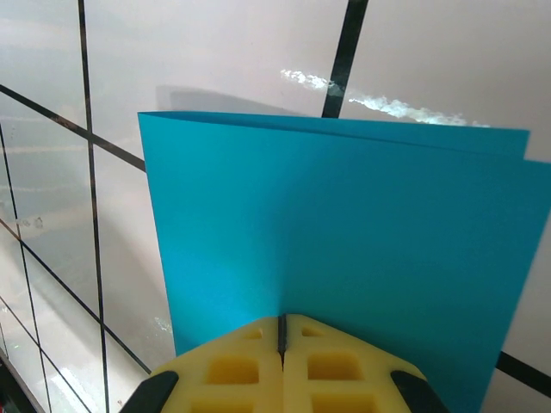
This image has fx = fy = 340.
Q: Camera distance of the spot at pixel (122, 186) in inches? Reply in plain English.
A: About 5.1 inches from the camera.
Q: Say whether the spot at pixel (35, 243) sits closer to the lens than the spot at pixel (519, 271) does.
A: no
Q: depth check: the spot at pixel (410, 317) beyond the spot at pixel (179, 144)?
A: no
